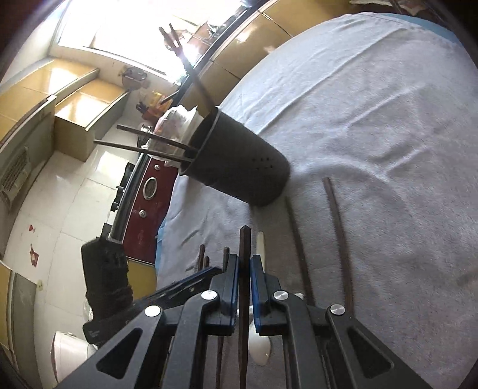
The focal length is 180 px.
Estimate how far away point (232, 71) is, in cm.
84.0
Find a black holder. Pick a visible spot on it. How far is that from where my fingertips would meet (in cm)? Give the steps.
Where the fingertips would meet: pixel (243, 261), depth ≈ 12.9 cm
Black holder: pixel (234, 161), depth ≈ 16.4 cm
Forward = object depth - fingertip depth = 16.4 - 12.9 = 3.5 cm
Right of the fingertips ≈ -0.8 cm
Down from the fingertips ≈ -8.2 cm
Straight-line distance = √(forward² + right² + down²) = √(3.5² + (-0.8)² + (-8.2)²) = 9.0 cm
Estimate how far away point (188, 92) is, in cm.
92.3
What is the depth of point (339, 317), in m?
0.061
